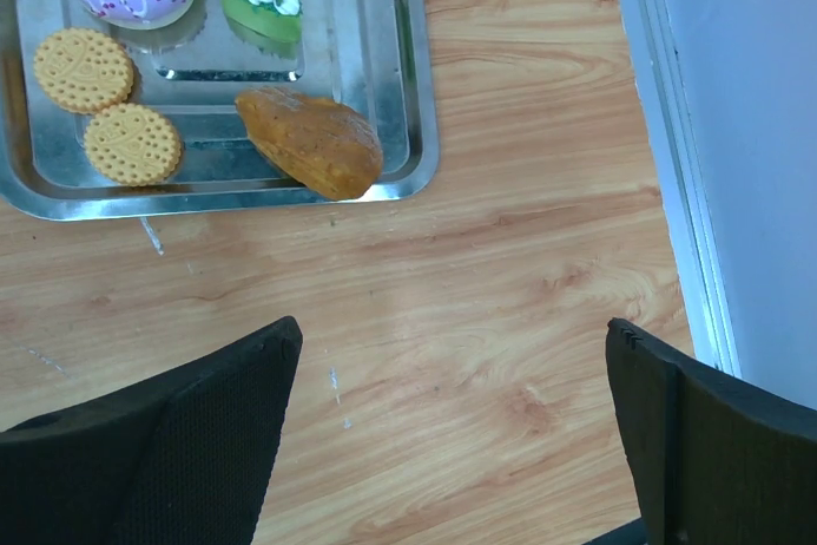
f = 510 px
To be horizontally centred in the photo, the pastries @ (83, 72) would need to move right.
from the camera's view, the steel tray @ (409, 117) is, relative to the pastries @ (83, 72), on the right.
